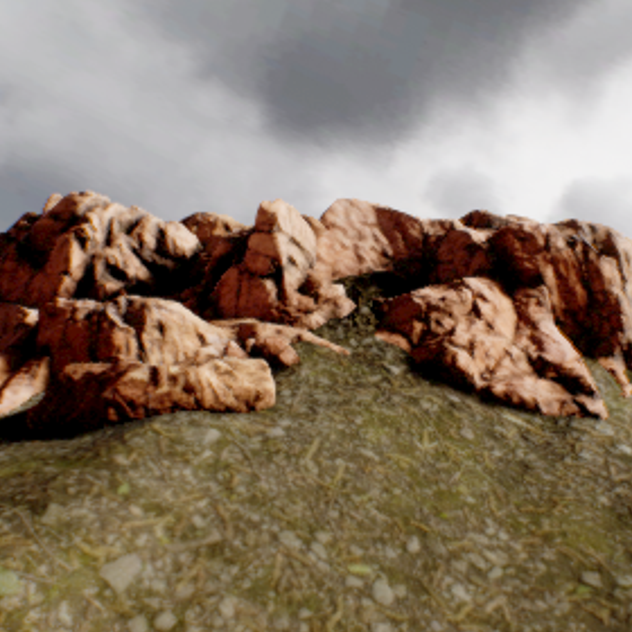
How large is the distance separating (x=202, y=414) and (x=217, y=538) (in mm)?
8585

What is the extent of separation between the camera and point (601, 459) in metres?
38.0

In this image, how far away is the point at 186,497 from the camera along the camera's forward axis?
2857 cm

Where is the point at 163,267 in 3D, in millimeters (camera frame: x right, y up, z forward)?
(-11611, 3816, 58244)

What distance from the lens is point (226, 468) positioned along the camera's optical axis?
101 feet

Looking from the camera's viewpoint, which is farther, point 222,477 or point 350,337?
point 350,337

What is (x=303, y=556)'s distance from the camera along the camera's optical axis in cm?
2707

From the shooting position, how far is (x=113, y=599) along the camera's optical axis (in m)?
23.3

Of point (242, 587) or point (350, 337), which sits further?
point (350, 337)

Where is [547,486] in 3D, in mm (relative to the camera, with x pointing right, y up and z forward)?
(11526, -8417, 34829)

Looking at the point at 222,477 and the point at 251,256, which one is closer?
the point at 222,477

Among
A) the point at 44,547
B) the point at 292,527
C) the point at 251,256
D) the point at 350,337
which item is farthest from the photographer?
the point at 251,256

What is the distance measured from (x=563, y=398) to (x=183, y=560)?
2697cm

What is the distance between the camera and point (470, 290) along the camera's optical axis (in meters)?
49.5

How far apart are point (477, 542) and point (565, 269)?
90.4ft

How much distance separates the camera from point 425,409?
131 ft

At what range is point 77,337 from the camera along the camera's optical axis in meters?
43.2

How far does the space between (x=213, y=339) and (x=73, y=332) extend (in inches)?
312

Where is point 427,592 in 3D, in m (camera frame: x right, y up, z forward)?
(4.20, -10.06, 26.32)

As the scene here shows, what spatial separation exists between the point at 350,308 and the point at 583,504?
21.8 m

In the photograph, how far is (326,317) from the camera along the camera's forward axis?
161ft

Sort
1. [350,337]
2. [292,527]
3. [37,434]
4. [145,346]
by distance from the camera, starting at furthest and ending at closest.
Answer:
1. [350,337]
2. [145,346]
3. [37,434]
4. [292,527]

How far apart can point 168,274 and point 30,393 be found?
767 inches
